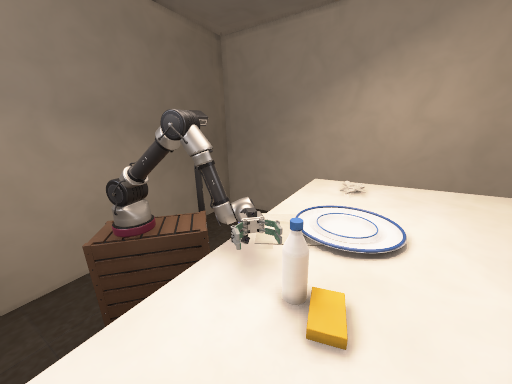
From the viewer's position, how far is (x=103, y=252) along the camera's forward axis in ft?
2.973

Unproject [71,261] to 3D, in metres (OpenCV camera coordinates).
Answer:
(-1.663, 0.627, 1.939)

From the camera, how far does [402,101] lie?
2263 mm

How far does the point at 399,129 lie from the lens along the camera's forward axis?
2.337 metres

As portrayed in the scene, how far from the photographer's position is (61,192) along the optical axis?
5.953ft

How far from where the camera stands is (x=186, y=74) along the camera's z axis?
107.37 inches

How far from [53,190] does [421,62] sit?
3.539 meters

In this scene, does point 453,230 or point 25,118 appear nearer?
point 453,230

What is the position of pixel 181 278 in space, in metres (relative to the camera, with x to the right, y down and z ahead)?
(-0.225, 0.262, 0.650)

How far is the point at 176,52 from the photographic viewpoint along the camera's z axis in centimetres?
256.6

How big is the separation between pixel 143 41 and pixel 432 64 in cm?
288.9

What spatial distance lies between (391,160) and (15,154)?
3.408 metres

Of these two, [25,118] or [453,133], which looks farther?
[453,133]

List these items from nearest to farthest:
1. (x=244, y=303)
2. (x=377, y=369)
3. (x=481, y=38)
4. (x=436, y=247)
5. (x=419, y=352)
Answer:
(x=377, y=369), (x=419, y=352), (x=244, y=303), (x=436, y=247), (x=481, y=38)

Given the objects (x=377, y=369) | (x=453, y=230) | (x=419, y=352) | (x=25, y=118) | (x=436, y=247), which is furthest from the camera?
(x=25, y=118)

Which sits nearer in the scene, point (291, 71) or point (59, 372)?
point (59, 372)

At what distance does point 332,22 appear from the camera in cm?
240.1

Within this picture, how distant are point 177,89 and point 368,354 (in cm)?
297.3

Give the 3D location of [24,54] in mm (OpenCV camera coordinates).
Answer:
(-1653, -982, 1536)

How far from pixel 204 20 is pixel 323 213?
115.50 inches

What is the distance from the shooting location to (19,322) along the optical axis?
154.8 cm

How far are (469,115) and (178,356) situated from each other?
289.9 cm

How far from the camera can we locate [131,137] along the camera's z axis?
224.8 cm
